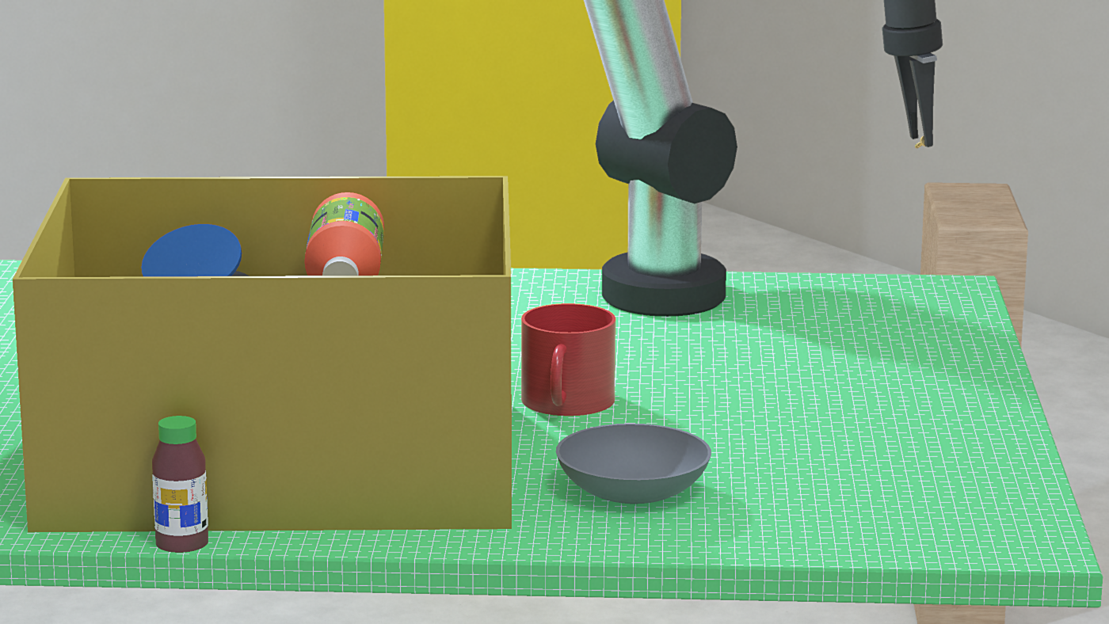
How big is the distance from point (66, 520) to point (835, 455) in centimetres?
67.7

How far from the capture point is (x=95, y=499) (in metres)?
2.29

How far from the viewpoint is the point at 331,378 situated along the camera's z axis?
7.403ft

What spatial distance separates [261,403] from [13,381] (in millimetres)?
468

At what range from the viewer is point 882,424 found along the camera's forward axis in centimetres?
253.9

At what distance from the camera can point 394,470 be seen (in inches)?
89.89

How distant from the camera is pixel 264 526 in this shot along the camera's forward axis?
229.6 cm

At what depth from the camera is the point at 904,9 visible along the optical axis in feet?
9.95

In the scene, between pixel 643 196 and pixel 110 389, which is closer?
pixel 110 389

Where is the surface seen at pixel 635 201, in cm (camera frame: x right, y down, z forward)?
(8.3, -11.3, 283.3)

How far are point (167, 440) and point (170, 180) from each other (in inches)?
14.00

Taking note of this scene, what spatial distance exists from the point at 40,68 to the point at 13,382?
2.30 meters

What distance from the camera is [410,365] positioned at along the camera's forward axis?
2255 mm

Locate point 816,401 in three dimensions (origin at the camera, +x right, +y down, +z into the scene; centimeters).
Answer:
(24.5, 8.4, 259.4)

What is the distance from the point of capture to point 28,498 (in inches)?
89.87

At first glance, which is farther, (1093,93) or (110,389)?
(1093,93)

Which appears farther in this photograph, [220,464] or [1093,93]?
[1093,93]

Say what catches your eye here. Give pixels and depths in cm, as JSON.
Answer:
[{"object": "bowl", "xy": [633, 461], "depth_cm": 242.2}]
